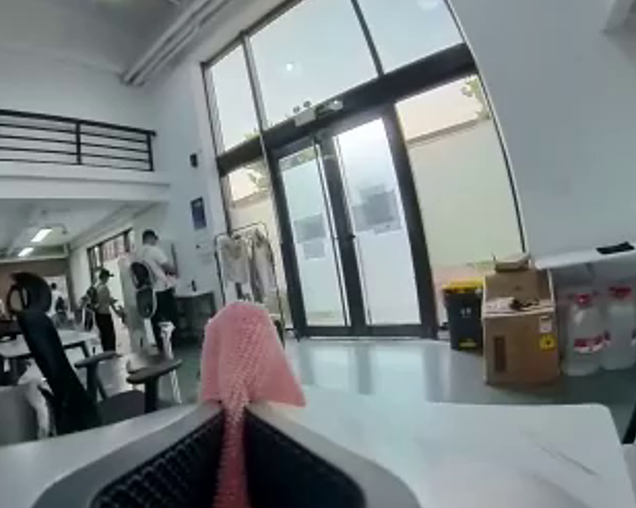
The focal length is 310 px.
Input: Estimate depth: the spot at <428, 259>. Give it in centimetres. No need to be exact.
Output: 296 centimetres
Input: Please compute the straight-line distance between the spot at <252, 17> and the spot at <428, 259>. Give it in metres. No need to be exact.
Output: 3.65 metres
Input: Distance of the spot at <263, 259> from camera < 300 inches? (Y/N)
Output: Y
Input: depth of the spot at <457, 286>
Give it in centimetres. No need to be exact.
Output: 264 centimetres
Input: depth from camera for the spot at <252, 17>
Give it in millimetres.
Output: 3487 millimetres
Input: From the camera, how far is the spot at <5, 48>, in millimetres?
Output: 2369 millimetres
